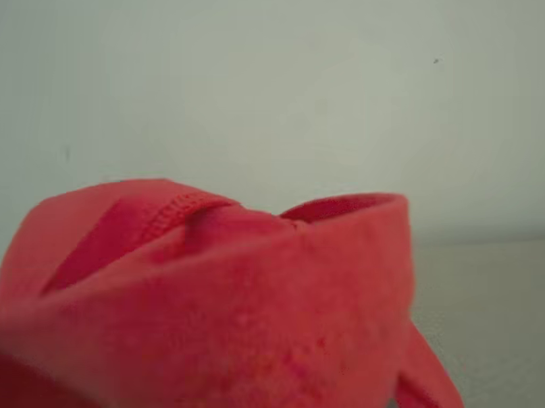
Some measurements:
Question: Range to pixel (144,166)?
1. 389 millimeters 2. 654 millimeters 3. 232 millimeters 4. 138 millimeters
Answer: 1. 389 millimeters

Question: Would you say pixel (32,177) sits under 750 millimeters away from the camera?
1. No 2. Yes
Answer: 2. Yes

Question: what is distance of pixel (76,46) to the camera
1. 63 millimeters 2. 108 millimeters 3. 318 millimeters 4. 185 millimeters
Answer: 3. 318 millimeters

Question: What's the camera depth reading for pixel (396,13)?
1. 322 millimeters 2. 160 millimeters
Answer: 1. 322 millimeters

